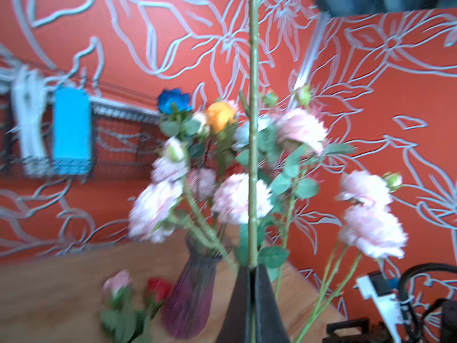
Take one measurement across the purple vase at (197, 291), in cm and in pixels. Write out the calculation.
True size ≈ 8.7 cm
Opposite edges: (174, 284), (212, 297)
Apparent size = √((212 − 174)² + (297 − 284)²) = 40 px
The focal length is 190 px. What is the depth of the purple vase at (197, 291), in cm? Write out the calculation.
Distance = focal length × true size / apparent size = 190 × 8.7 / 40 = 41.3 cm
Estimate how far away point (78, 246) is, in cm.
54.6
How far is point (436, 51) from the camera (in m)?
0.565
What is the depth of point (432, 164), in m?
0.561
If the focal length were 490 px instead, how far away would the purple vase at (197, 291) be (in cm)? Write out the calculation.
Distance = focal length × true size / apparent size = 490 × 8.7 / 40 = 106.6 cm
